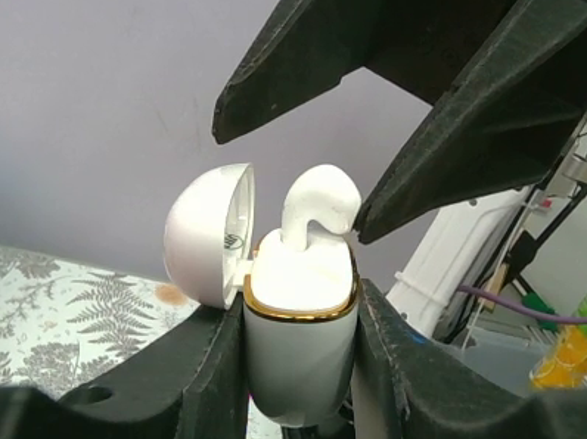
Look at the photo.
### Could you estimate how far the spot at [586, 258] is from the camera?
258.9 cm

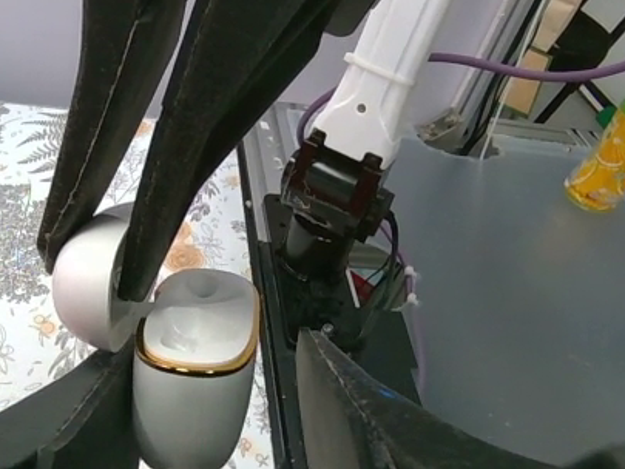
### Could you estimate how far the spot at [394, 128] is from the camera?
46.0 cm

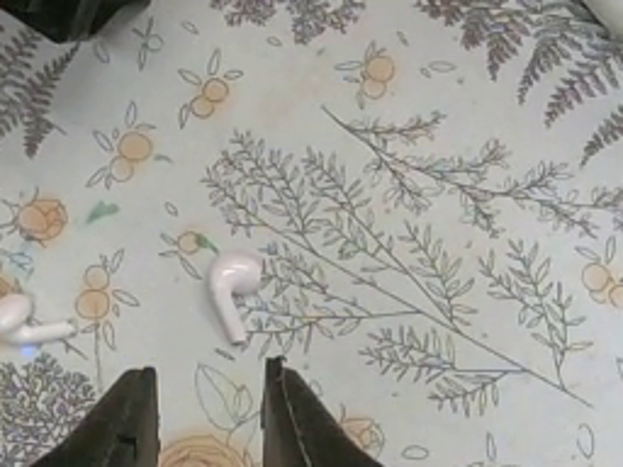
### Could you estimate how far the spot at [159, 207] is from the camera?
35.0 cm

